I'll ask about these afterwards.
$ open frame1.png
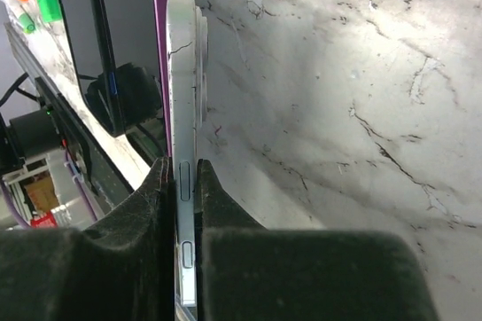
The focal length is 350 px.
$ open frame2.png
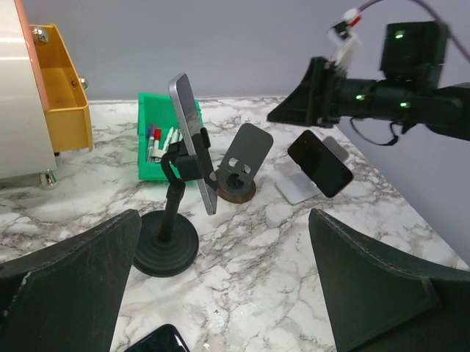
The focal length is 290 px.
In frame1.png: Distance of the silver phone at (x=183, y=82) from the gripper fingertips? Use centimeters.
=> 6.3
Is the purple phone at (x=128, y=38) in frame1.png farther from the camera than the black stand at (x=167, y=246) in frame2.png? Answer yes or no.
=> no
